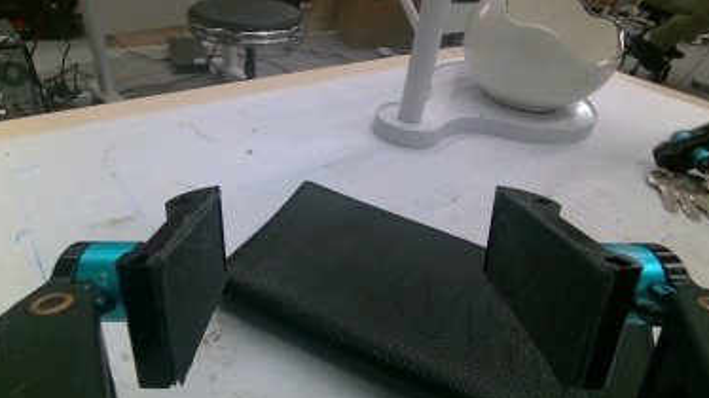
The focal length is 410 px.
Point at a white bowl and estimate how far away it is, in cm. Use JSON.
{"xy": [543, 46], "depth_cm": 32.4}
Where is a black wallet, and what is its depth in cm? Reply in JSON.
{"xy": [366, 277], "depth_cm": 19.2}
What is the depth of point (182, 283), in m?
0.08
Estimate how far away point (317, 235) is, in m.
0.21
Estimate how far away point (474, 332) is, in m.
0.17
